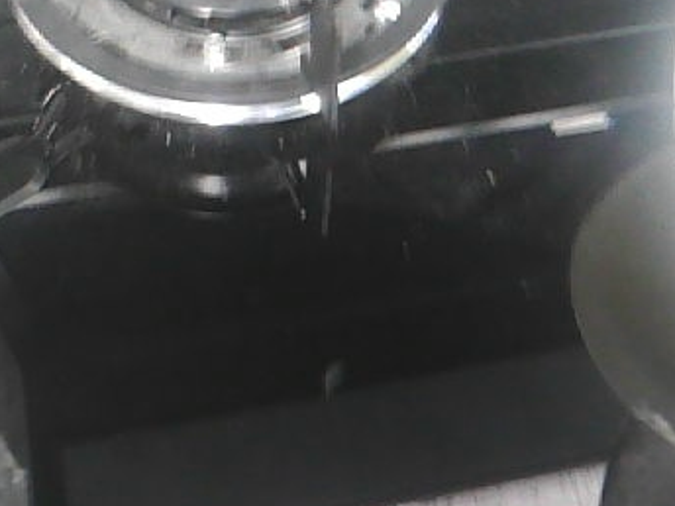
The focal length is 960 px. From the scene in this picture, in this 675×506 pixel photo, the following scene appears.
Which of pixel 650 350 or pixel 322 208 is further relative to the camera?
pixel 322 208

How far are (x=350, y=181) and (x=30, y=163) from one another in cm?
11.4

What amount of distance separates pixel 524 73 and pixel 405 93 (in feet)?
0.158

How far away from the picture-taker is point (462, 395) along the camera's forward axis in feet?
1.000

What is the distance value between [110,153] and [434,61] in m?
0.129

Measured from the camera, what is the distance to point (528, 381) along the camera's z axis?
0.308 m

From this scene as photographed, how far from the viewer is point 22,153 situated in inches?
13.65

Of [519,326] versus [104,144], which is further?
[104,144]

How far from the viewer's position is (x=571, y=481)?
0.967 feet

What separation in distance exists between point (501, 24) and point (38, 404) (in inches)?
9.07

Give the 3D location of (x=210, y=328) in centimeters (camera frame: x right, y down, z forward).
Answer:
(-4.1, 2.5, 31.3)

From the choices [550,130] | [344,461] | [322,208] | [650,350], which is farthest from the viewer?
[550,130]

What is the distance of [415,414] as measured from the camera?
0.300 m

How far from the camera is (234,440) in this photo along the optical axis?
293 millimetres

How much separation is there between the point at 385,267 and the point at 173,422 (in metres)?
0.088

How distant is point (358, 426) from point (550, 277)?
0.087 m

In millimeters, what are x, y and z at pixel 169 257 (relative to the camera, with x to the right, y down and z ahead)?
(-57, 2, 327)

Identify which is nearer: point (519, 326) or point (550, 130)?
point (519, 326)

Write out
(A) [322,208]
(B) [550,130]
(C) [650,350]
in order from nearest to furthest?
(C) [650,350] → (A) [322,208] → (B) [550,130]

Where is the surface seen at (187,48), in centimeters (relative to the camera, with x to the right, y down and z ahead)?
(-5.5, -7.6, 36.0)

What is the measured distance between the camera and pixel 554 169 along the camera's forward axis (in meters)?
0.353

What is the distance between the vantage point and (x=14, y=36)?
376 millimetres

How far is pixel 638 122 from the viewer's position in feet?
1.203
